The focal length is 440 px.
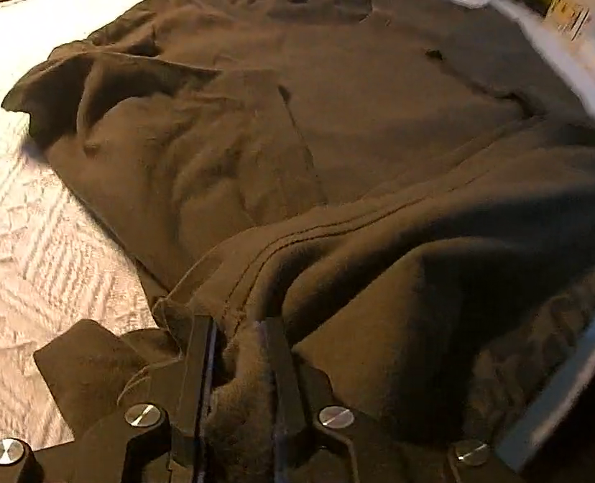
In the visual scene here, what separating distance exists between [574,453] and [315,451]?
0.568 ft

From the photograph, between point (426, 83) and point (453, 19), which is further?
point (453, 19)

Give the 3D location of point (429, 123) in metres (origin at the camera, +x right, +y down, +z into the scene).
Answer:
(0.085, -0.073, 0.265)

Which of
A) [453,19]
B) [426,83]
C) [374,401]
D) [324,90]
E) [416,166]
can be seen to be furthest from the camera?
[453,19]

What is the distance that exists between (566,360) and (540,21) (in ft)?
1.67

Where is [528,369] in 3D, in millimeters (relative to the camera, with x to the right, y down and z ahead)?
(102, 56, 169)

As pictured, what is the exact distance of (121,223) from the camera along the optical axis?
0.556 ft

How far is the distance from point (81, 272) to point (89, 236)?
18 millimetres

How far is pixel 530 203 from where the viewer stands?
0.635 ft

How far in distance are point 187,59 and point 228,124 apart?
0.220 feet

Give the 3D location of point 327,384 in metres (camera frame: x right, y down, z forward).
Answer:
(0.007, 0.030, 0.091)

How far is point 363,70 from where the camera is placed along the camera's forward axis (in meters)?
0.29

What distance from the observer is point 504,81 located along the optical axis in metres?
0.33

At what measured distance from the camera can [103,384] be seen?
130mm

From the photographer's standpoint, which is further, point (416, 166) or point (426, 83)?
point (426, 83)

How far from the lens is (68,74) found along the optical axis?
0.19m

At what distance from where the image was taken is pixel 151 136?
194mm

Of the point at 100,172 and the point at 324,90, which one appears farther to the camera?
the point at 324,90

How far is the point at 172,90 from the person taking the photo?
221 mm

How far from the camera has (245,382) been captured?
3.48 inches

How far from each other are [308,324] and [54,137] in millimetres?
156

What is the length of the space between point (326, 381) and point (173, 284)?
86 millimetres

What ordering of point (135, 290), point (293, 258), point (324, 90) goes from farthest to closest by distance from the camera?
point (324, 90) → point (135, 290) → point (293, 258)
